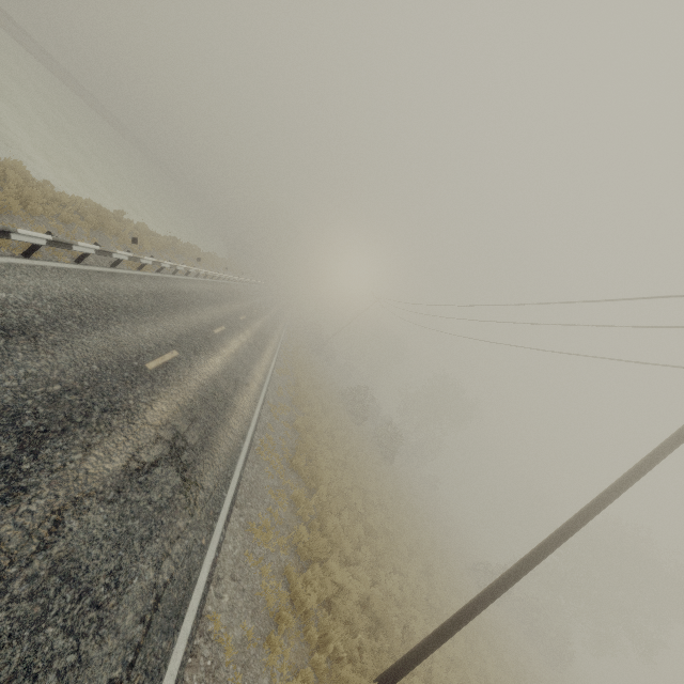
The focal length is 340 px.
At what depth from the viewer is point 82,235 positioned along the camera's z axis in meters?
12.4

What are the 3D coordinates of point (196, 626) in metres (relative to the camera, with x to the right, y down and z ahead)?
(-2.23, 4.36, 5.23)

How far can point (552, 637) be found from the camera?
27344mm

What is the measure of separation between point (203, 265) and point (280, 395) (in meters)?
15.4

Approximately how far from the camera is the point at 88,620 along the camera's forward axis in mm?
4016

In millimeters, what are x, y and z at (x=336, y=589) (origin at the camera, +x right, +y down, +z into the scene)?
(-150, 6302, 8711)

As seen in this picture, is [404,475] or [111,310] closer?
[111,310]

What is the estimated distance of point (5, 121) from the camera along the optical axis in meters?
15.8

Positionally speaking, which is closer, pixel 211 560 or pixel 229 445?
pixel 211 560

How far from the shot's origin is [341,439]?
22859 millimetres

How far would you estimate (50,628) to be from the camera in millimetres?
3672

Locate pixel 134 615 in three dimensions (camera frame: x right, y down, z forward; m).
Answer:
(-2.73, 3.59, 4.49)

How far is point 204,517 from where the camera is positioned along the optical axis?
692cm

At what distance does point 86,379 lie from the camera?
6770 mm

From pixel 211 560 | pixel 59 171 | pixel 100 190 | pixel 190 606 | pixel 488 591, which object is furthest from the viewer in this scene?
pixel 100 190

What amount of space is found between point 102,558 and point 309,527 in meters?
7.17

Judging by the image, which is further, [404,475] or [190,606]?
[404,475]

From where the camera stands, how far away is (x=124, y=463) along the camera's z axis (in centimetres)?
609

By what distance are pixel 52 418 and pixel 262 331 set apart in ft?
71.7

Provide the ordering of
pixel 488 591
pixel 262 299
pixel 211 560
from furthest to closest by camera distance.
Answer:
pixel 262 299, pixel 488 591, pixel 211 560
